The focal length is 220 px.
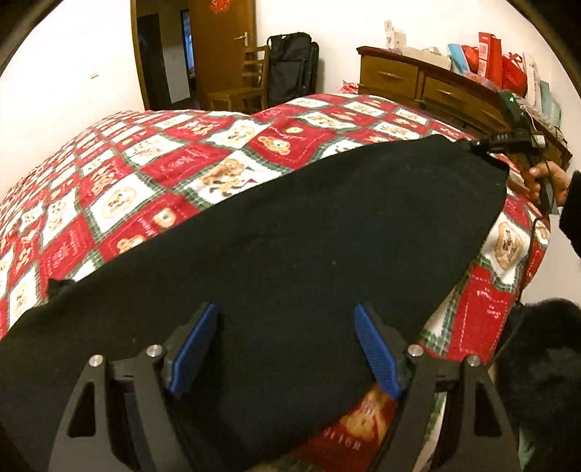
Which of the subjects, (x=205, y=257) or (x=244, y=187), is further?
(x=244, y=187)

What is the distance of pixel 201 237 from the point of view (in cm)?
14.0

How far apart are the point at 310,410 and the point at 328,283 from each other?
7.0 centimetres

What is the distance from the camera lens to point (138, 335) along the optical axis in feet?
0.328

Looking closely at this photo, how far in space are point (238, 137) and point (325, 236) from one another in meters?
0.229

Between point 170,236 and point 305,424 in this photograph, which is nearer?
point 305,424

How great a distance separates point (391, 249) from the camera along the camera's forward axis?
5.33 inches

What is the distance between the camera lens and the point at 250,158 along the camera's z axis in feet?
0.732

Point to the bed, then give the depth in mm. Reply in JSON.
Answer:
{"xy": [145, 171], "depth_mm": 235}

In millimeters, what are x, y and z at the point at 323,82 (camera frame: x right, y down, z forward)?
(321, -1332, 1406)

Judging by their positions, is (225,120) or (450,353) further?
(225,120)

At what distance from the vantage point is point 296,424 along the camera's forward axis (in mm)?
80

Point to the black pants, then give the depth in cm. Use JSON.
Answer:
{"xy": [291, 236], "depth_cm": 14.3}

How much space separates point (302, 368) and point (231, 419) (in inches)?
1.71

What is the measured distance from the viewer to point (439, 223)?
0.147 m

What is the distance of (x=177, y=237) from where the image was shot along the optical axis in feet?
0.455

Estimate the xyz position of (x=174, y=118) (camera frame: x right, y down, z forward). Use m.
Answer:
(-0.256, -0.302, 0.411)

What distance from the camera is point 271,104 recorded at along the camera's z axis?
1.639 m

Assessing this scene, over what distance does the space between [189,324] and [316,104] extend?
1.437 ft
